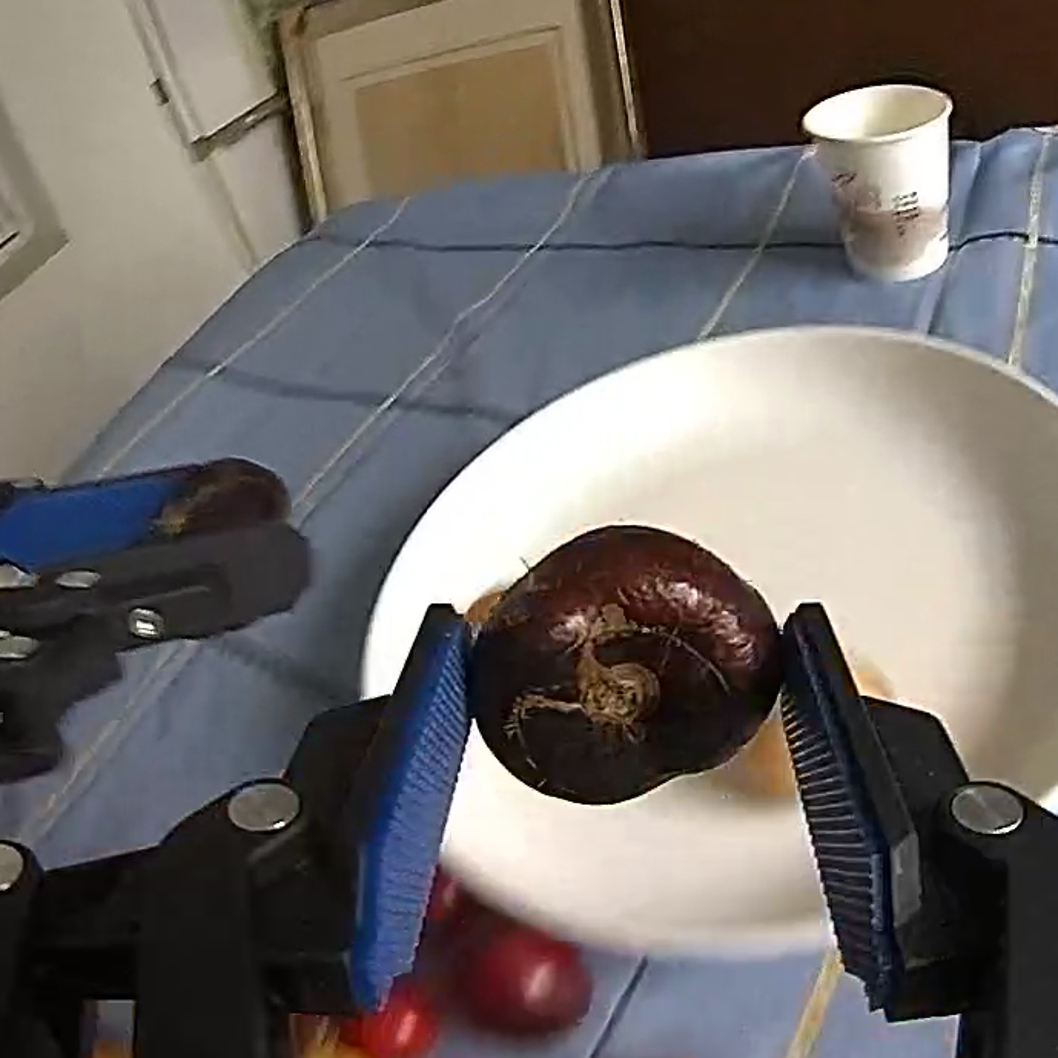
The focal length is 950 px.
grip width for the dark brown wrinkled fruit located at <627, 664> (m) ... 0.040
depth at the dark brown wrinkled fruit located at <627, 664> (m) ... 0.116
